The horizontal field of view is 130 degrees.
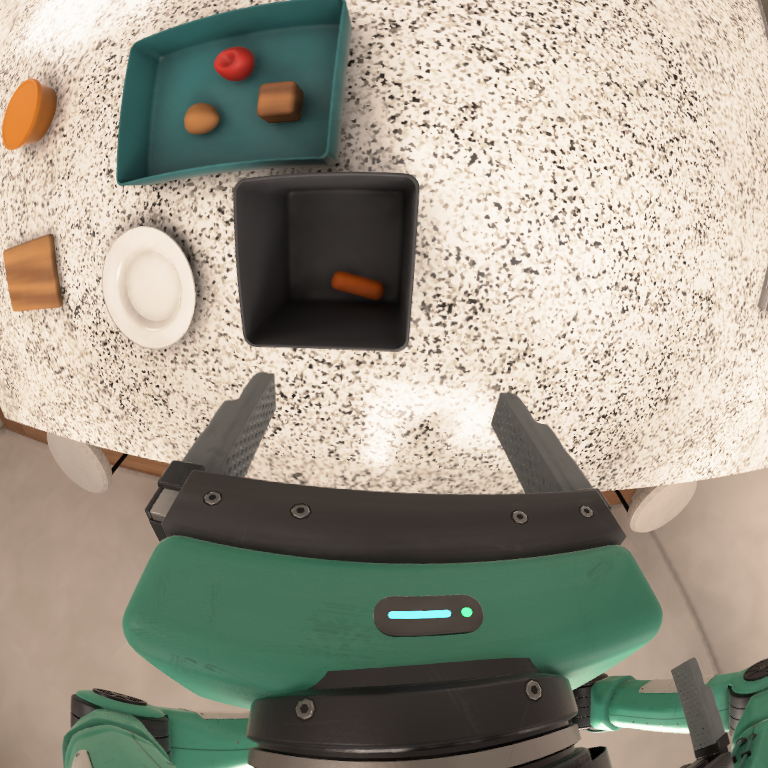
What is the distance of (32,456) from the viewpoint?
1747 mm

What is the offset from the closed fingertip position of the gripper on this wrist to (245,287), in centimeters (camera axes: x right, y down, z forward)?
(-10.8, -8.2, 7.3)

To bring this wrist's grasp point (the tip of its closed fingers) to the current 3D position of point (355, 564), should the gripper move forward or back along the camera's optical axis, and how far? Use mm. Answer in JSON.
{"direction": "back", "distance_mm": 107}

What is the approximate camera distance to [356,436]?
45.6 cm

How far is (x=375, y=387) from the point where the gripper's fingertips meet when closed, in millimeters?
254

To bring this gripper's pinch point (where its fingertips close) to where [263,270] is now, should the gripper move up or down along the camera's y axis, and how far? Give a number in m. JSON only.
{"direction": "up", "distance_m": 0.107}

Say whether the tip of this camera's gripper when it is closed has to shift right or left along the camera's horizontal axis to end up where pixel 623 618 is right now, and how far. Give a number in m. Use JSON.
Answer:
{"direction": "right", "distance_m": 0.045}

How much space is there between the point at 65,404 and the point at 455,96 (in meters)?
0.793

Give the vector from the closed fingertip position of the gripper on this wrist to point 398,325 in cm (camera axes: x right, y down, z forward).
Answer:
(1.1, -6.0, 13.3)

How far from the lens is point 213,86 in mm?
235

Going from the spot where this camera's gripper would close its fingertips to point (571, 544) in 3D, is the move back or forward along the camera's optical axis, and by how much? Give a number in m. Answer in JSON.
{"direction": "back", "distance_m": 0.101}

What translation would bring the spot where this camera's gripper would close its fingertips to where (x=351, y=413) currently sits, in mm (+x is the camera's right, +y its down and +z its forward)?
(-44, 30, 273)

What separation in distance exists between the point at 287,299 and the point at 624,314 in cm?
42.1

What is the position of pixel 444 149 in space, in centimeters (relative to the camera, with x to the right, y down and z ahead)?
(6.1, -23.8, 28.3)

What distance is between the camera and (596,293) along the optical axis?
0.349 meters

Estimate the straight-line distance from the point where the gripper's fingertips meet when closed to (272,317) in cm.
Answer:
19.0

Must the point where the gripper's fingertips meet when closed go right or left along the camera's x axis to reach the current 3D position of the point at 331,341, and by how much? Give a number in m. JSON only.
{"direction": "left", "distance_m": 0.043}

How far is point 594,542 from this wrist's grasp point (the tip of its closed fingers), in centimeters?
11.6

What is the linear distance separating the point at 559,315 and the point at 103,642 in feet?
7.013

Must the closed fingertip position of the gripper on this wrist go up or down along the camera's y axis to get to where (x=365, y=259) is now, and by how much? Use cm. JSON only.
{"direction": "up", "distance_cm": 13.9}
